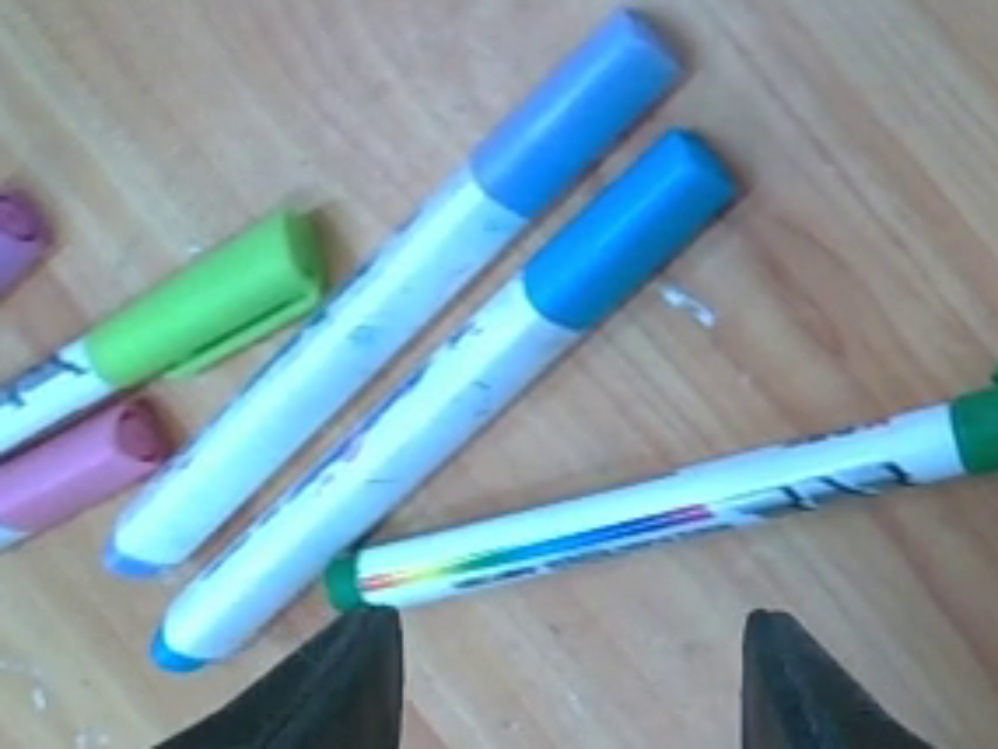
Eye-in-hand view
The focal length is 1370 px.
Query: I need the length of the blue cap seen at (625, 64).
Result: approximately 3.1 cm
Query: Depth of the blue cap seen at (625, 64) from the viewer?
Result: approximately 18.0 cm
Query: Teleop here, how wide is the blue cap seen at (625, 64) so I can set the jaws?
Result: approximately 1.2 cm
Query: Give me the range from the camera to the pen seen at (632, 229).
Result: approximately 18.5 cm
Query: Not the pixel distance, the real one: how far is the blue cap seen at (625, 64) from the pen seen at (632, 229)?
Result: approximately 2.2 cm
